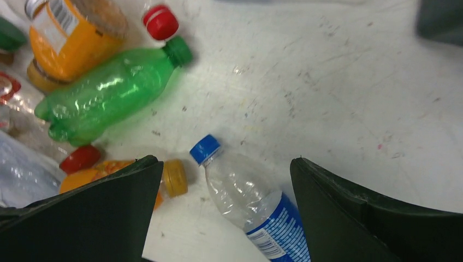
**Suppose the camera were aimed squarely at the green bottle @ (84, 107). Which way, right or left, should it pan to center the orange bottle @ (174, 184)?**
right

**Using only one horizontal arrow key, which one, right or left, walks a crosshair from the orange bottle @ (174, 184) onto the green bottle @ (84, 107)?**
left

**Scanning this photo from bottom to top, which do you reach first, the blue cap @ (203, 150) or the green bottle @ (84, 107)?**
the blue cap

